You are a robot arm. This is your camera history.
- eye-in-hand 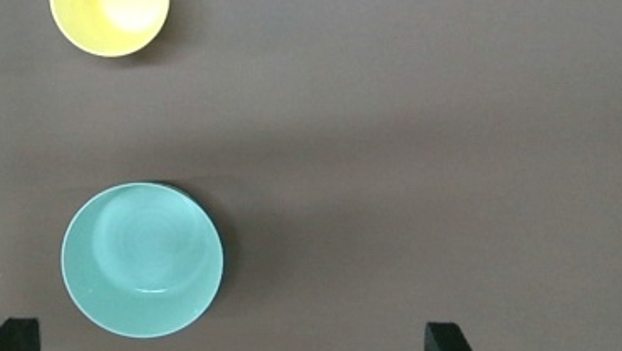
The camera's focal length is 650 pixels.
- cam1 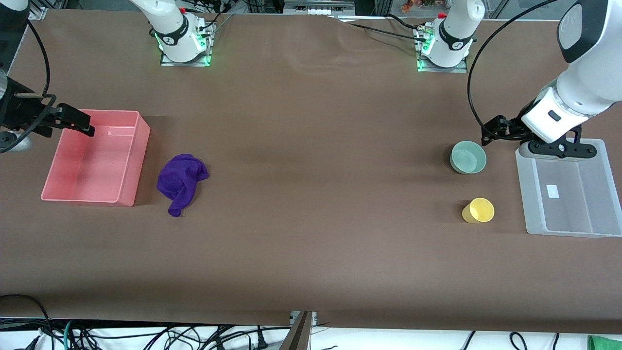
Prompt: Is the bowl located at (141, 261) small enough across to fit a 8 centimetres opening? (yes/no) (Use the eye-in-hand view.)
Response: no

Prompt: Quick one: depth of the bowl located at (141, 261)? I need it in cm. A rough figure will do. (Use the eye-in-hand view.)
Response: 52 centimetres

